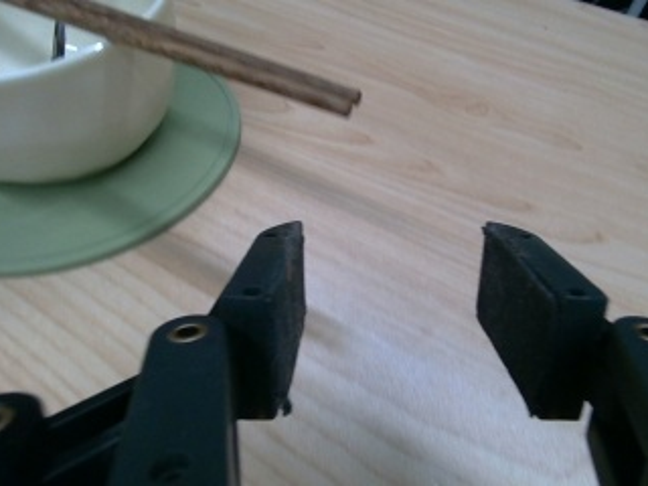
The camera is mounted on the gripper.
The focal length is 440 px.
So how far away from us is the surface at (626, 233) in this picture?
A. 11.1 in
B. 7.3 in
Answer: B
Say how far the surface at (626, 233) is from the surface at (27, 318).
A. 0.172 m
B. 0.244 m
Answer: B
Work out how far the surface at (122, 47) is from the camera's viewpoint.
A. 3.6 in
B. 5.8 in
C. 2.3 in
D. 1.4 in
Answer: B
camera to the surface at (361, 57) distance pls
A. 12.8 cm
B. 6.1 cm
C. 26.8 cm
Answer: C
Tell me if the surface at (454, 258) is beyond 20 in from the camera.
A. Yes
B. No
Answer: B
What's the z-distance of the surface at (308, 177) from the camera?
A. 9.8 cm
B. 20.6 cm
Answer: B
